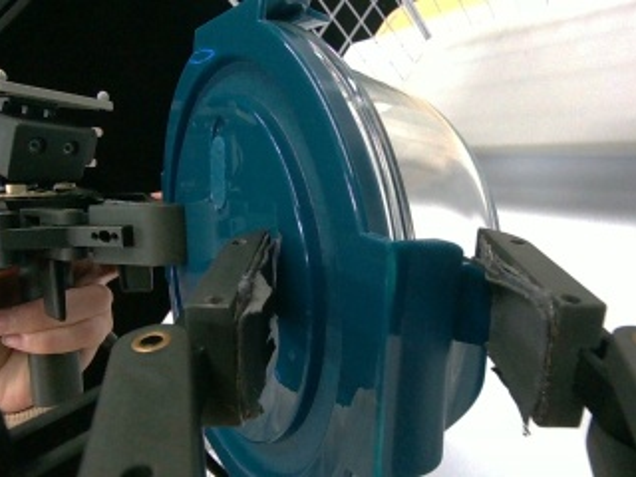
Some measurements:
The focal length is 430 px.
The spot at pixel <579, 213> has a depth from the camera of 25 centimeters.
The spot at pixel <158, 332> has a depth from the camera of 7 centimeters.
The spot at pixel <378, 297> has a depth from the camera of 7 centimeters.
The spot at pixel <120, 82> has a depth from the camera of 105 centimeters.
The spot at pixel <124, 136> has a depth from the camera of 110 centimeters.
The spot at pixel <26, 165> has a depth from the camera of 22 centimeters.
